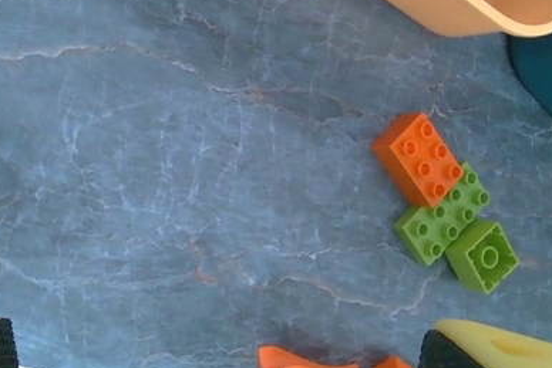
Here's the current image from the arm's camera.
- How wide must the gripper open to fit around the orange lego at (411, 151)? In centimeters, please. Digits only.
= 3.5
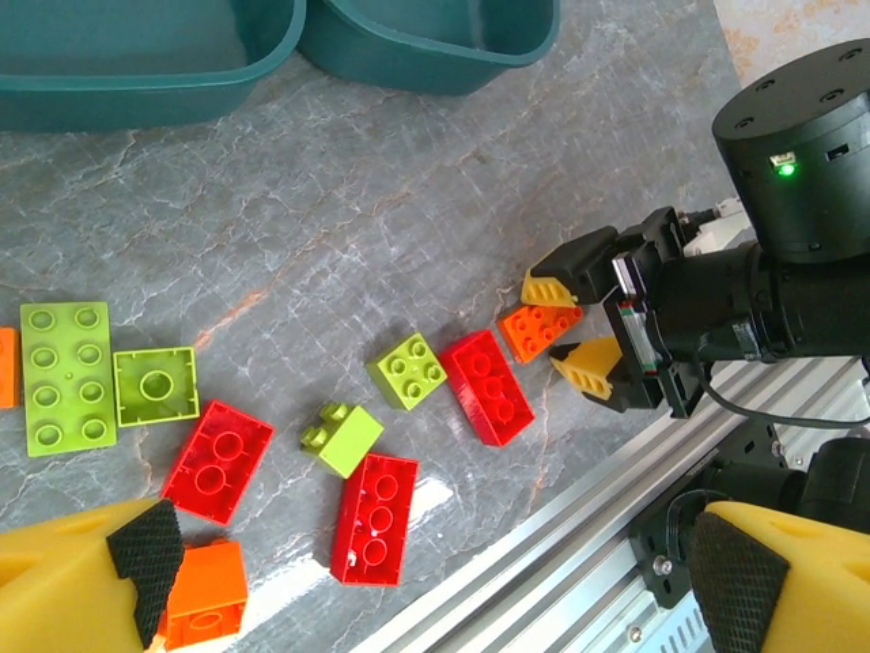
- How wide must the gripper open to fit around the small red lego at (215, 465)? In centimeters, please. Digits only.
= 3.2
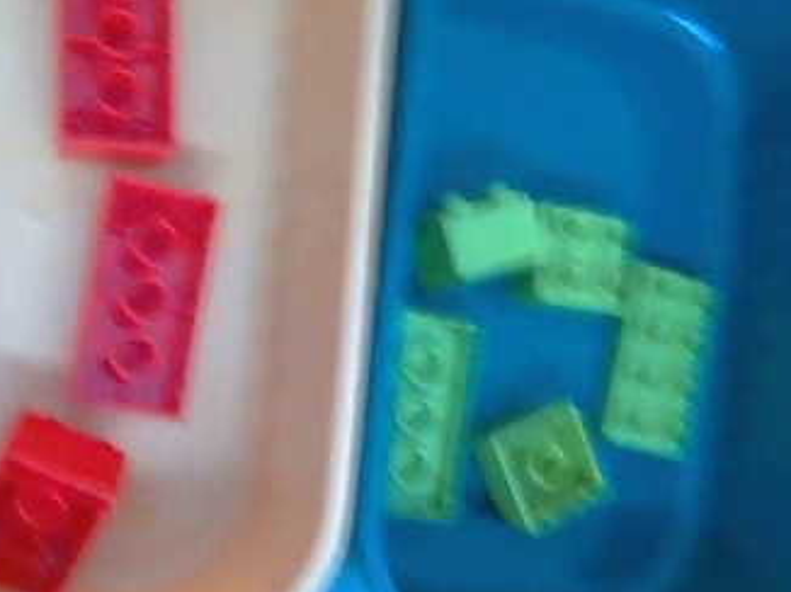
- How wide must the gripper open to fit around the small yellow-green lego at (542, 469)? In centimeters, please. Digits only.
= 3.6
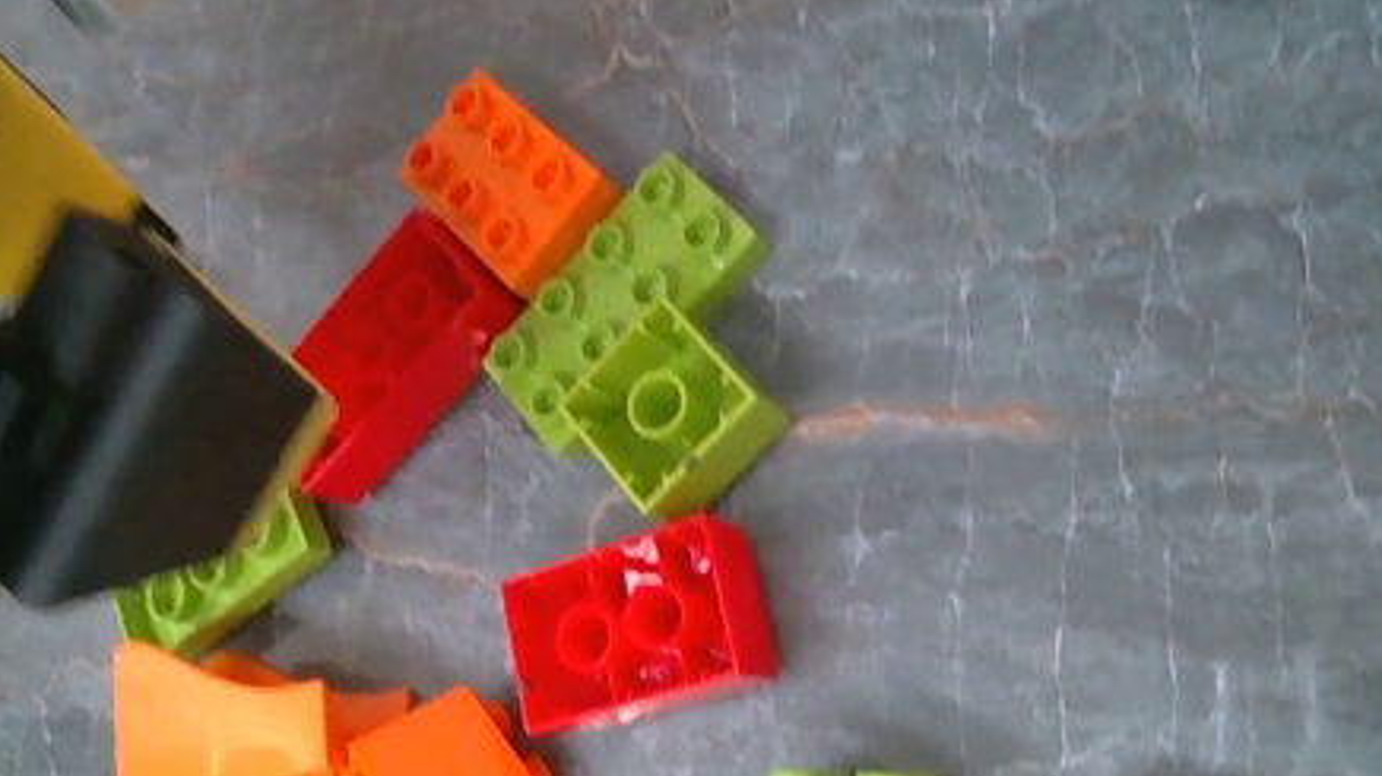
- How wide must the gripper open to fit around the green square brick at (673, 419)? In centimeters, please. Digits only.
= 3.6
